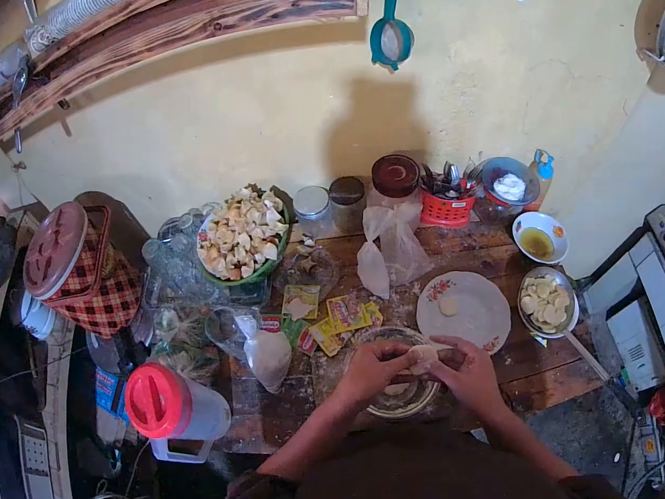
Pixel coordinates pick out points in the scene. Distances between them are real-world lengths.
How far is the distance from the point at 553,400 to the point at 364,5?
0.798 metres

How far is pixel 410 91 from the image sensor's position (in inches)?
23.00

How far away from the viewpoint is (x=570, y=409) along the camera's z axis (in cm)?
116.9

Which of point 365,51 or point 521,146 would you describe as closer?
point 365,51

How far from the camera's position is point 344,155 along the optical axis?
0.728 meters

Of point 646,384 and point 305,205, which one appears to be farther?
point 646,384

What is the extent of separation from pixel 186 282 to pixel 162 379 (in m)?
0.366

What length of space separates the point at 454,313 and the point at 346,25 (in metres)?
0.624

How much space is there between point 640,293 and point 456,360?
144.5cm

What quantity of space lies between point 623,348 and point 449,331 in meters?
1.430

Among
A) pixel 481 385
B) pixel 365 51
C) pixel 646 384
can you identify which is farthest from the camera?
pixel 646 384

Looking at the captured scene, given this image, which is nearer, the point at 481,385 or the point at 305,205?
the point at 481,385

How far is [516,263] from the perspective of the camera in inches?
29.22

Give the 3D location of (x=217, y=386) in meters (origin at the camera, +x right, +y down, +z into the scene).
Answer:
(-0.271, 0.307, 0.670)

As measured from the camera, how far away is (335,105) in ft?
2.026

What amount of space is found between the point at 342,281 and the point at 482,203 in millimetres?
402

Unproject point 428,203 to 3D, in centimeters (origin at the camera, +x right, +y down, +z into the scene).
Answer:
(23.8, -11.5, 78.6)

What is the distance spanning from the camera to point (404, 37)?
43.8 cm

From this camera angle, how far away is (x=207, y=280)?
2.629ft

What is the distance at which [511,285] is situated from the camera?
0.728 meters

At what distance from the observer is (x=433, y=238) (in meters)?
0.825

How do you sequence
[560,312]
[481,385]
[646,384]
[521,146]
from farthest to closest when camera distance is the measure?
[646,384], [521,146], [560,312], [481,385]

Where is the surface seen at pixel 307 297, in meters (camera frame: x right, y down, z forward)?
(-0.059, 0.110, 0.758)
